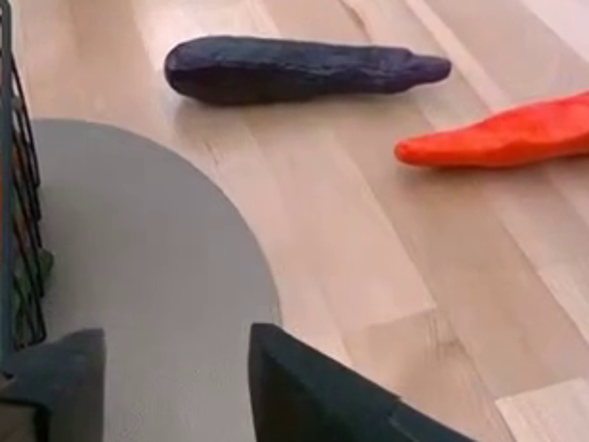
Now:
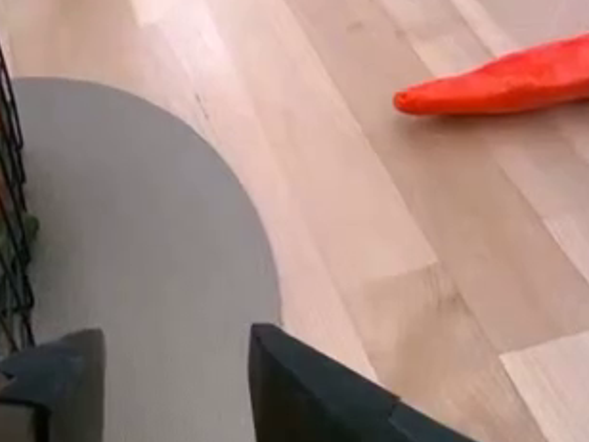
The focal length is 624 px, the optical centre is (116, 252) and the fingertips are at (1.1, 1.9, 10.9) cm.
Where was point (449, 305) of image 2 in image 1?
[447, 349]
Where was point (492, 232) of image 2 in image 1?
[488, 280]
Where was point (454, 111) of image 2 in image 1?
[452, 164]
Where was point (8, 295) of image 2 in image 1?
[25, 329]
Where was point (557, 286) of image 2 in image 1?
[550, 333]
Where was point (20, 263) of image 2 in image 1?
[35, 297]
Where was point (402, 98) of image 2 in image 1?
[403, 149]
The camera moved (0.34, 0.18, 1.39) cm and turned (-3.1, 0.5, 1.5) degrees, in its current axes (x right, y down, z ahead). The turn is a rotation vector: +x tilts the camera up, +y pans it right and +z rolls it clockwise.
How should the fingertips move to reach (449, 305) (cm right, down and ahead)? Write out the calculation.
In image 1: (447, 349)
Lens distortion: small
Corrected for the turn = (447, 349) rotated by (3.1, -0.5, -1.5) degrees = (440, 306)
Disparity in x = 440 − 449 = -9 px, too small to triangulate
Depth ≈ 26.7 cm
Right of the camera ≈ 14.4 cm
Down from the camera ≈ 2.3 cm
Offset = (right, down, depth) − fingertips = (14.4, 2.3, 26.7) − (1.1, 1.9, 10.9) = (13.3, 0.4, 15.8) cm
Would the fingertips close on that exact spot? no
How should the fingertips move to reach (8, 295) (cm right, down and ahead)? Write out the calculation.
In image 1: (25, 329)
Lens distortion: small, but the parallax is too slight for a reliable depth
Depth ≈ 28.4 cm
Right of the camera = (x − centre x) × depth ÷ focal length = (8 − 116) × 28.4 ÷ 624 = -4.9 cm
Down from the camera = (y − centre y) × depth ÷ focal length = (295 − 252) × 28.4 ÷ 624 = 2.0 cm
Offset = (right, down, depth) − fingertips = (-4.9, 2.0, 28.4) − (1.1, 1.9, 10.9) = (-6.0, 0.1, 17.5) cm
Would the fingertips close on that exact spot? no
